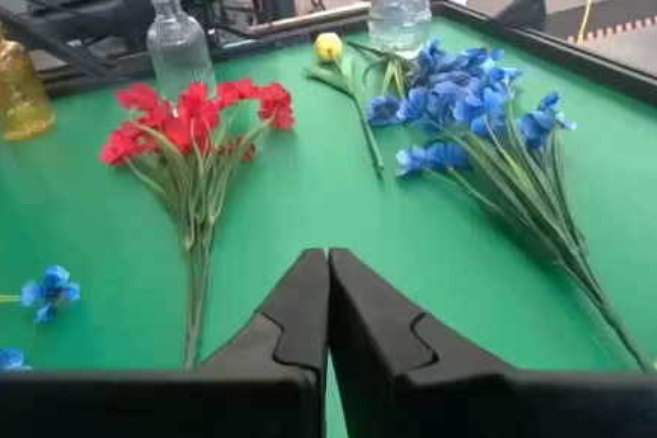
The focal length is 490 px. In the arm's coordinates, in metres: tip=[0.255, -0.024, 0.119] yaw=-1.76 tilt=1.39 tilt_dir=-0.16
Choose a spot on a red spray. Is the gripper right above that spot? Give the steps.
Red spray: at (194, 118)
Going straight down, the gripper lands: below the picture
Gap right in the picture: about -0.098 m
Gap up in the picture: about 0.301 m
Picture right, in the arm's axes = (cos(yaw), sin(yaw)) = (cos(-1.76), sin(-1.76)) = (-0.188, -0.982)
Picture up, in the arm's axes = (-sin(yaw), cos(yaw)) = (0.982, -0.188)
Move = gap right * picture right + gap up * picture up = -0.098 * (-0.188, -0.982) + 0.301 * (0.982, -0.188) = (0.314, 0.040) m
Goal = tip + move = (0.255, -0.024) + (0.314, 0.040) = (0.569, 0.016) m
Distance to move = sqrt(0.314^2 + 0.040^2) = 0.317 m
Lined up (within 0.02 m)? 0.317 >= 0.02, so no
